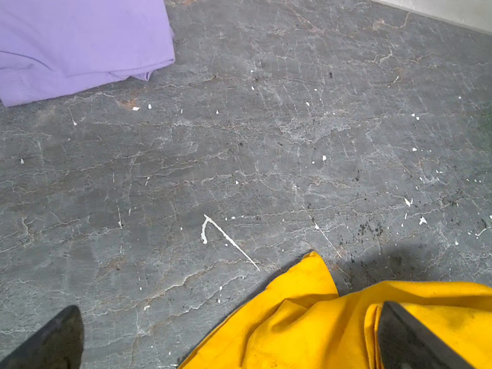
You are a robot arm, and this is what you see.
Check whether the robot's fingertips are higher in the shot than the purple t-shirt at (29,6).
No.

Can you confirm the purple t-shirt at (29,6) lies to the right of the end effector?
No.

